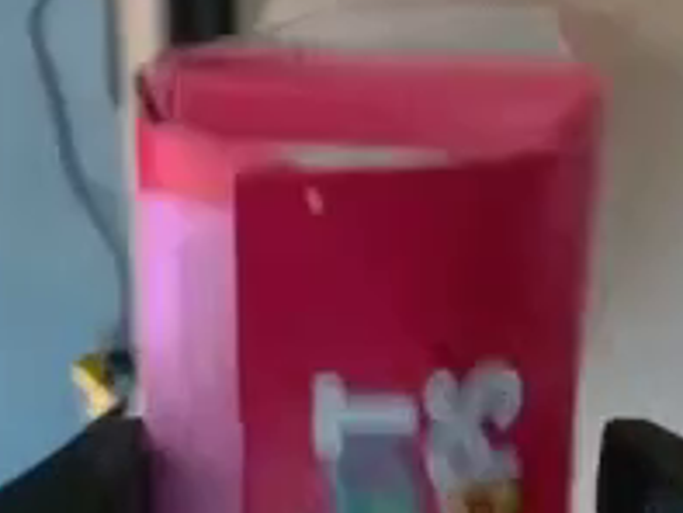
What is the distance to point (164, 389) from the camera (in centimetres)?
9.5

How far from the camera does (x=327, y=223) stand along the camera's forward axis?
88mm

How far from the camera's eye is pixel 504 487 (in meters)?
0.091

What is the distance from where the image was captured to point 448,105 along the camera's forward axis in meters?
0.090

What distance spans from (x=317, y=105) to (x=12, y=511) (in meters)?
0.039

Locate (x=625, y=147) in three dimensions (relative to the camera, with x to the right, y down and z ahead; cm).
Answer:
(5.0, -1.9, 20.2)

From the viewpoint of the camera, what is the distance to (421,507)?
9.1 centimetres

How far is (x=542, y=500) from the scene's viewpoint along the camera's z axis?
92 millimetres

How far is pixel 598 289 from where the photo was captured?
0.210 meters

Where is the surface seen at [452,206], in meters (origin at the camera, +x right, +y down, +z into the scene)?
(0.008, -0.004, 0.088)

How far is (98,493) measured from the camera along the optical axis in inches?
3.34

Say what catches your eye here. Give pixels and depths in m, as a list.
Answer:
- red box [365,462]: 0.091 m
